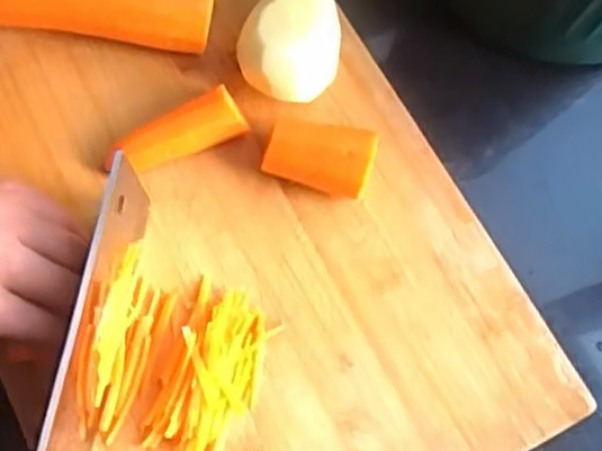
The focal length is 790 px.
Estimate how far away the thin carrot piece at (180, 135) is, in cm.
44.3
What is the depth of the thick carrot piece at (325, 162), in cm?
43.9
